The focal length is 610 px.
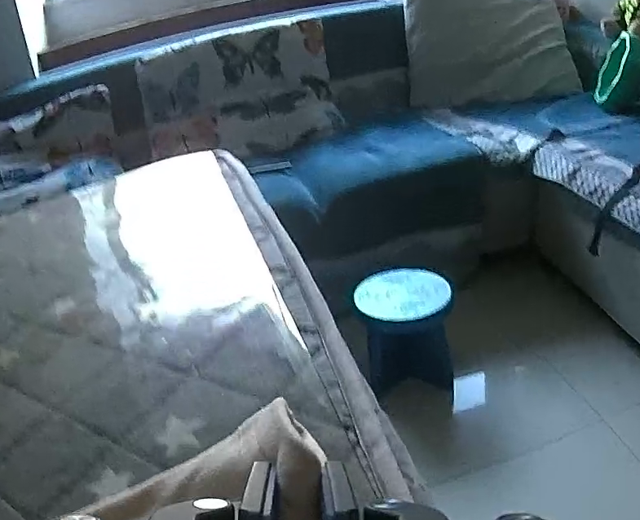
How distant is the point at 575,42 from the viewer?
1.922 meters

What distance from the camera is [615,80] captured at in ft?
5.129

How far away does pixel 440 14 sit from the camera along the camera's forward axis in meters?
1.903

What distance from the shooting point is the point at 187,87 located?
1.804 m

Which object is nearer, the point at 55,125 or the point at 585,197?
the point at 585,197

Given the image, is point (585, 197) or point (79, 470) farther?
point (585, 197)

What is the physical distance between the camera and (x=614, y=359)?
1238 millimetres

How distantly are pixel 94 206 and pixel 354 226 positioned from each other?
944 millimetres

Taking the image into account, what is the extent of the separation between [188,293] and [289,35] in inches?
64.99

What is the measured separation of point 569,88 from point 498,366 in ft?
3.551

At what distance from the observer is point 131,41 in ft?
7.023

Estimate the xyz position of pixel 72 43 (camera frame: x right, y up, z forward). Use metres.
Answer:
(-0.932, 0.854, 2.091)

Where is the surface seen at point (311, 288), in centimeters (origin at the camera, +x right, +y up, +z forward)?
(-0.5, -1.6, 35.7)

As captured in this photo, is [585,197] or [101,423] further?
[585,197]

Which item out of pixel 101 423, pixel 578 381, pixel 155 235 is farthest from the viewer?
pixel 578 381

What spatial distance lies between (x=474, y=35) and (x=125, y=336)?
1.864 m

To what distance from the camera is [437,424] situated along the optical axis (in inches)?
45.66

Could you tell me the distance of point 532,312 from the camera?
57.08 inches

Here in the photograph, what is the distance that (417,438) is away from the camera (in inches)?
44.73

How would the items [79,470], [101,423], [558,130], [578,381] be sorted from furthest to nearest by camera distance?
1. [558,130]
2. [578,381]
3. [101,423]
4. [79,470]

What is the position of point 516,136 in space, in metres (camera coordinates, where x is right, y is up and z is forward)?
(0.524, 0.339, 1.548)

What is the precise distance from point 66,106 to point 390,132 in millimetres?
1002

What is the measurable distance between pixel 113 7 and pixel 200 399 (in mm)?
2518
